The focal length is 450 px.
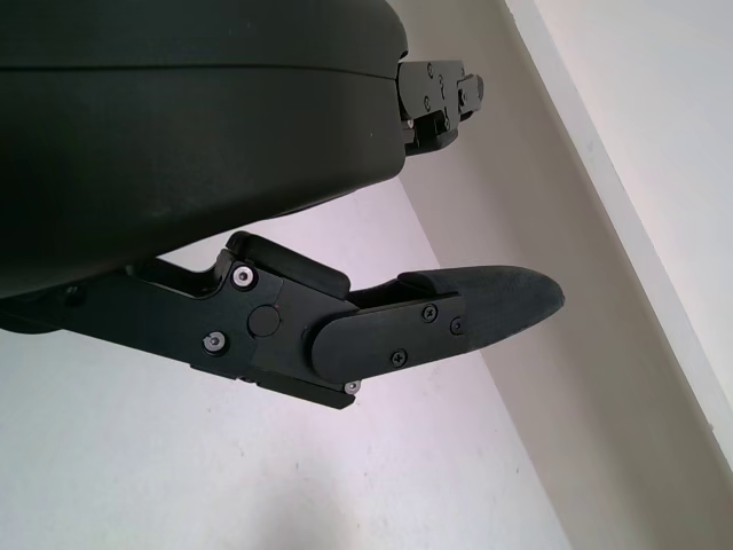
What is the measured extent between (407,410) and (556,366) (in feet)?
0.705

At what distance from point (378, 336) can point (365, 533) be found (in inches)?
7.68

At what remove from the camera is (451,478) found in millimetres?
317

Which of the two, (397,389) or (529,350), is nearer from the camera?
(397,389)

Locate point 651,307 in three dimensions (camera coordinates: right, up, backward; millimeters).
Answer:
(255, -33, -398)

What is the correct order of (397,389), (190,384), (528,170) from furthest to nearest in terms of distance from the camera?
(528,170), (397,389), (190,384)

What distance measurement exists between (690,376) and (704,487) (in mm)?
142

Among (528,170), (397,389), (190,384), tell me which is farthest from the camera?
(528,170)

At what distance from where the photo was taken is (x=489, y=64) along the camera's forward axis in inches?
16.15

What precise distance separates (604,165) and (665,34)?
12.6 centimetres

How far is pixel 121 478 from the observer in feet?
0.501

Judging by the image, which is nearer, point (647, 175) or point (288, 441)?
point (288, 441)

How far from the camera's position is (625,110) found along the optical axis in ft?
1.298

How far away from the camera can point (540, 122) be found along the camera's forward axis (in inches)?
15.98

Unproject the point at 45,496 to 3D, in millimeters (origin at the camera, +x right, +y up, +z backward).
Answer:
(-97, -68, -134)

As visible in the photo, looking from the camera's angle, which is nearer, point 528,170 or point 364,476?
point 364,476

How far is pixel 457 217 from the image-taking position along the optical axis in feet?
1.458

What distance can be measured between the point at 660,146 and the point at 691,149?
26 millimetres

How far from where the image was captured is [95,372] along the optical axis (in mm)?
160

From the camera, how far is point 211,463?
18.0 cm

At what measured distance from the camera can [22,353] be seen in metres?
0.145

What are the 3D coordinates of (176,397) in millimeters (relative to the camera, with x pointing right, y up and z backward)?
(-76, -51, -180)

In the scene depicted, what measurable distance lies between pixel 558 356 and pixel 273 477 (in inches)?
13.17
